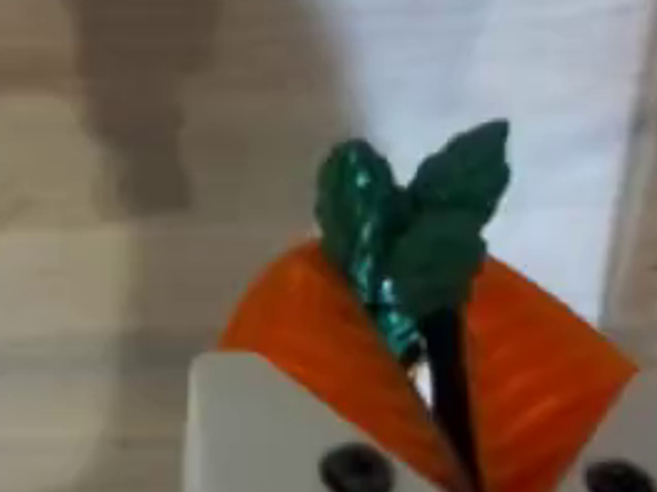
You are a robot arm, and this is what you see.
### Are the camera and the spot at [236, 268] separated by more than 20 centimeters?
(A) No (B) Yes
B

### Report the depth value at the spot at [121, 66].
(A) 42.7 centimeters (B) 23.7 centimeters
B

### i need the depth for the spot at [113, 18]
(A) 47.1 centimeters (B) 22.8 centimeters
B

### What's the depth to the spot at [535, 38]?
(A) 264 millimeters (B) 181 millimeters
A

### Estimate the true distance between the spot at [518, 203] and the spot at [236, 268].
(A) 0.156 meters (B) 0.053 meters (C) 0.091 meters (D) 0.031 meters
C

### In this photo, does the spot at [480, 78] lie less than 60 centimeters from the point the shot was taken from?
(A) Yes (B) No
A

